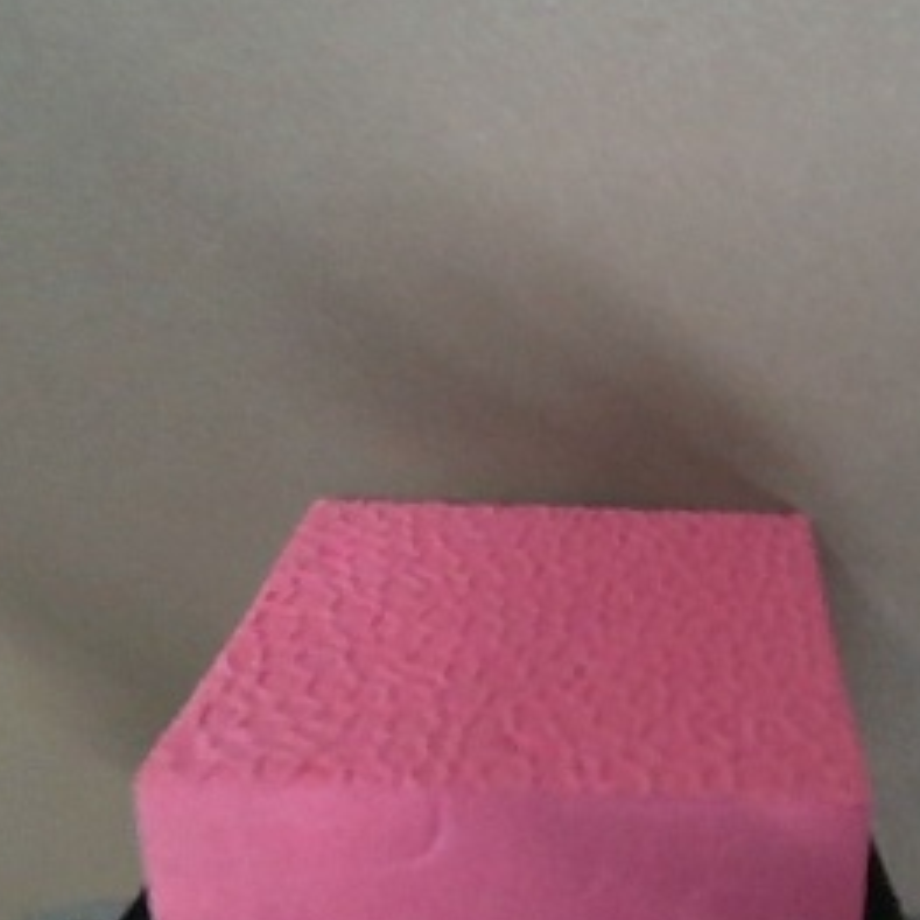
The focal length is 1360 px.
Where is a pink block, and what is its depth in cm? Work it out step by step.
Position in the image: (501, 806)
Opposite edges: (145, 848), (865, 848)
Span in pixels = 865 - 145 = 720 px
Physical span ≈ 5.9 cm
Depth = focal length × physical span / span in pixels = 1360 × 5.9 / 720 = 11.1 cm
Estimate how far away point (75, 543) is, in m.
0.176
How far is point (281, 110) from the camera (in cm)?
15.8
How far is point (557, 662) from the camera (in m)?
0.126
